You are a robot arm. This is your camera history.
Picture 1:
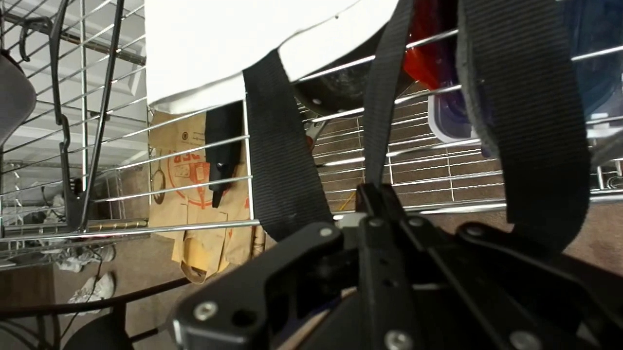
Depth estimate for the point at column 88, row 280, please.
219.3 cm
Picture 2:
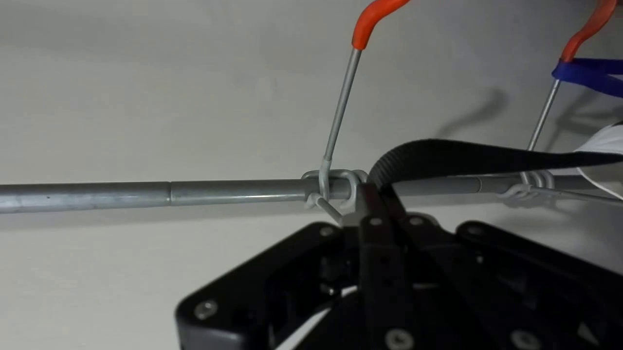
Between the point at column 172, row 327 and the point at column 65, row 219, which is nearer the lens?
The point at column 172, row 327
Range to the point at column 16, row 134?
47.7 cm
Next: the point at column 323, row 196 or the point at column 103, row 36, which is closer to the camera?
The point at column 323, row 196
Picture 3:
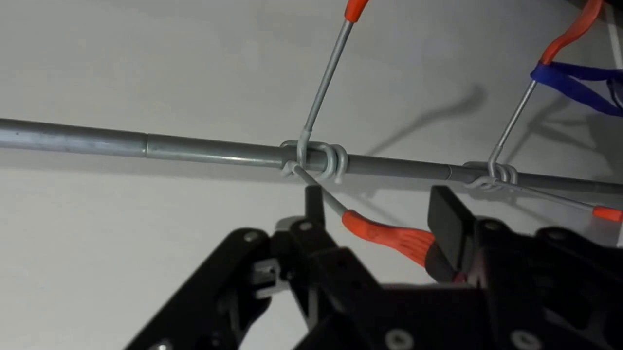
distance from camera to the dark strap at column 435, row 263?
22.5 cm
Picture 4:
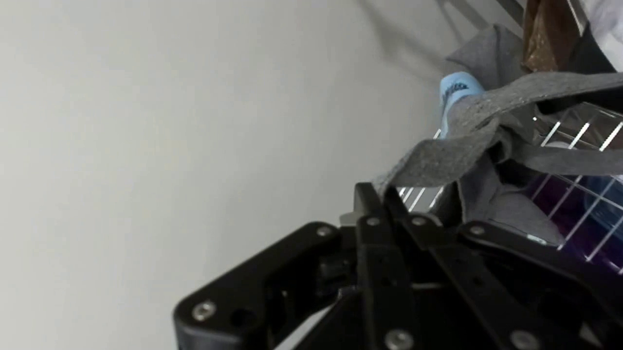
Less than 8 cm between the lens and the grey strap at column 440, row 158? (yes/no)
No
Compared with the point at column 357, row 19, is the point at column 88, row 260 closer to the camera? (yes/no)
Yes
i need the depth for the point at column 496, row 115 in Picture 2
85.6 cm
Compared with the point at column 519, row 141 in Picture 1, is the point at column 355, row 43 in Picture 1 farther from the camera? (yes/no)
Yes
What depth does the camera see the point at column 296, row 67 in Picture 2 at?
67.6 cm
